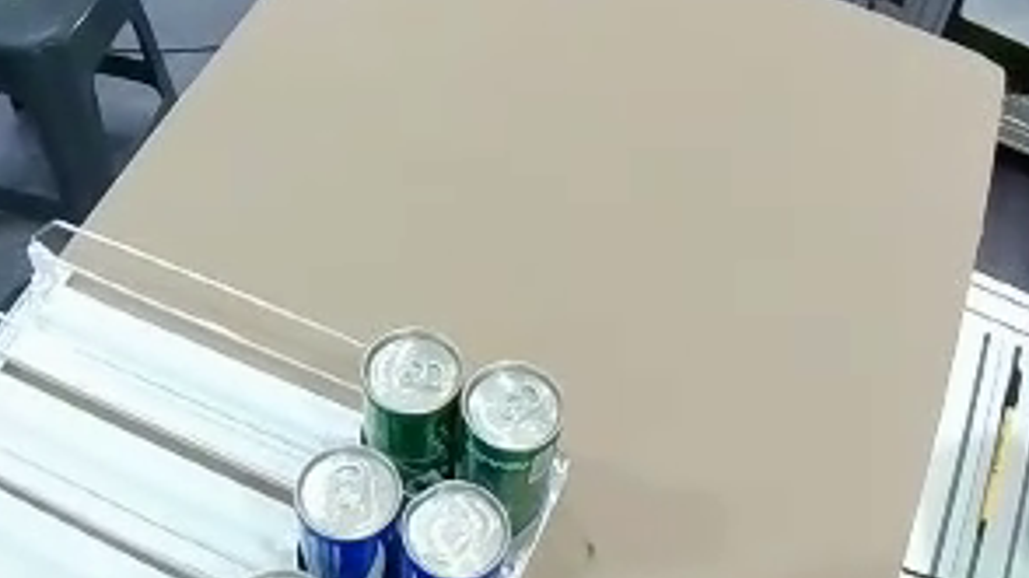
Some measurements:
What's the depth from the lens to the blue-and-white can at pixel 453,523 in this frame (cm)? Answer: ~59.2 centimeters
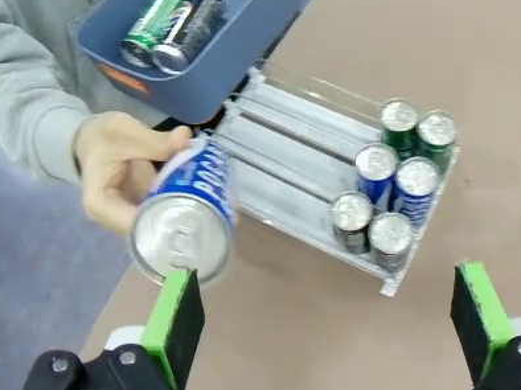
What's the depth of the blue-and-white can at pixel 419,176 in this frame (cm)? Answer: ~57.1 centimeters
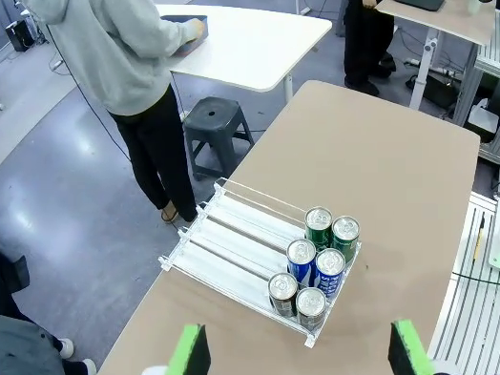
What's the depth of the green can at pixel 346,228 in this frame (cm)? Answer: ~62.4 centimeters
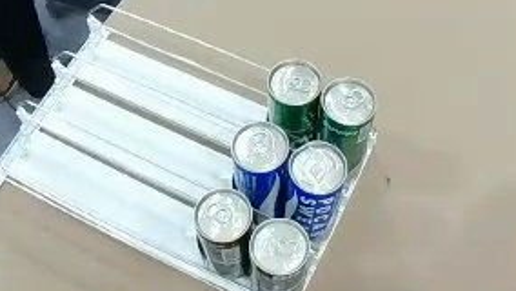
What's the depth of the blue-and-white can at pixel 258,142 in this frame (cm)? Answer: ~58.1 centimeters
